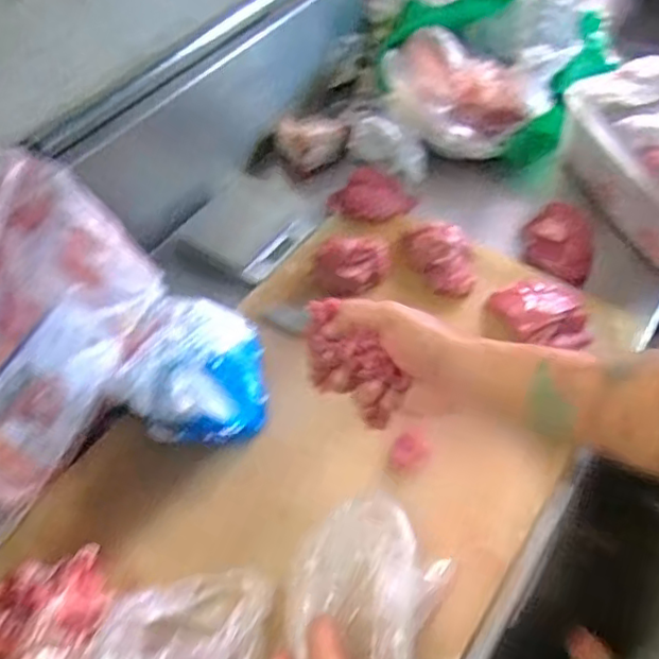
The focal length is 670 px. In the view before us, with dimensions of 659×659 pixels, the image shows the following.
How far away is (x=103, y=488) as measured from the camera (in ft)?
1.918

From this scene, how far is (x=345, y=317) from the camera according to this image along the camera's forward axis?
49.9 centimetres

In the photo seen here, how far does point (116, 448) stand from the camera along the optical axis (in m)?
0.609

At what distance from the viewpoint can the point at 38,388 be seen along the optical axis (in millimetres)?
576

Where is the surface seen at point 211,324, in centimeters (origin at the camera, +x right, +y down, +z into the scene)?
(-11.2, -0.5, 64.8)

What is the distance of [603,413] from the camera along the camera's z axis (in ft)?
1.421

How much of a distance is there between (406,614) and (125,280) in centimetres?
38.7

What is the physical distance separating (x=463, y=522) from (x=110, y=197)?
0.498 m

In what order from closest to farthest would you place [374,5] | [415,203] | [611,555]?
[611,555]
[415,203]
[374,5]

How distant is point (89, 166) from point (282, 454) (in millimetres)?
371

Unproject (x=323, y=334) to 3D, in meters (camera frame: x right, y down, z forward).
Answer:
(-0.005, 0.004, 0.513)

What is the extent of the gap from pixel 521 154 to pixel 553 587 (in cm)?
50.8

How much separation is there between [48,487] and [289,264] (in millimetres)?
314

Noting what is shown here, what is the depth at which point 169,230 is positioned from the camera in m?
0.773

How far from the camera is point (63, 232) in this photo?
0.595m

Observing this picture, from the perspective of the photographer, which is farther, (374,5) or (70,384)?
(374,5)

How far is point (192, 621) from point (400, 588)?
0.496ft

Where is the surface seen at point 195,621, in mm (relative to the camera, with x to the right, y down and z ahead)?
(-96, 210, 487)

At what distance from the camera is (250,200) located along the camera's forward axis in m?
0.833

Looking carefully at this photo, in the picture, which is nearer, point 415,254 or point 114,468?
point 114,468

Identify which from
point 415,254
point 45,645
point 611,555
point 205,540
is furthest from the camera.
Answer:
point 415,254

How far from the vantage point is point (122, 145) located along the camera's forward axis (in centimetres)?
73.5

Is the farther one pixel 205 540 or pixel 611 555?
pixel 611 555
